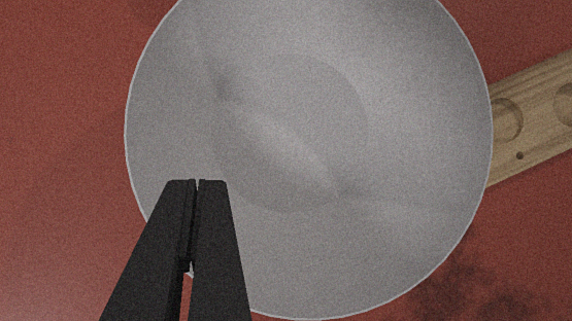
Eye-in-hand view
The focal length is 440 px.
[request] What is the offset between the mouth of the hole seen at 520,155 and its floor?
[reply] 3 mm
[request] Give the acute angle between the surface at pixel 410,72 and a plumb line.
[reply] 33 deg
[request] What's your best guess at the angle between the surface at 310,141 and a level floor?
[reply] 0 deg
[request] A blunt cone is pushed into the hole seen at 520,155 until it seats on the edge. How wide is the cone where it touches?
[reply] 5 mm
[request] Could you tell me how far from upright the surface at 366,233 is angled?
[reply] 35 deg
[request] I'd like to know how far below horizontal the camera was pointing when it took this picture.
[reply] 80 deg
